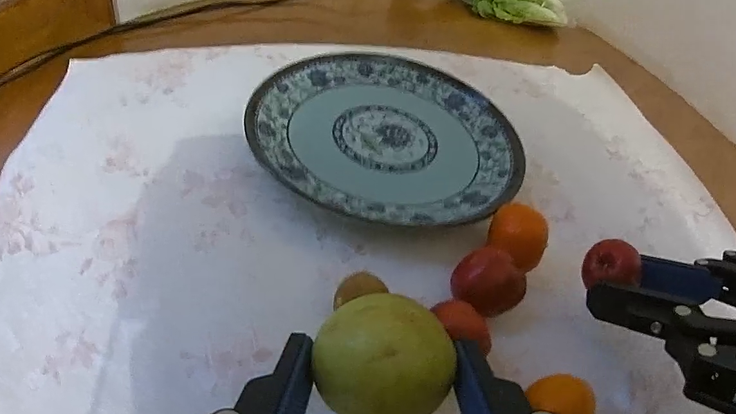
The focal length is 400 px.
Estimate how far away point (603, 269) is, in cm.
16.1
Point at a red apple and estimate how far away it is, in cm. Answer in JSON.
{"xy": [612, 261], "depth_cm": 15.9}
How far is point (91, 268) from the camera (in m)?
0.16
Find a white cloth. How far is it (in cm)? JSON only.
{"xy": [137, 270], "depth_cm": 16.1}
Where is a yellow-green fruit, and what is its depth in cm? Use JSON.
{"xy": [383, 354], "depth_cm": 9.8}
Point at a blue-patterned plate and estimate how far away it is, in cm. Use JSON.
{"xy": [372, 136], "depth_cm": 24.3}
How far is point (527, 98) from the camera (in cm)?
32.6
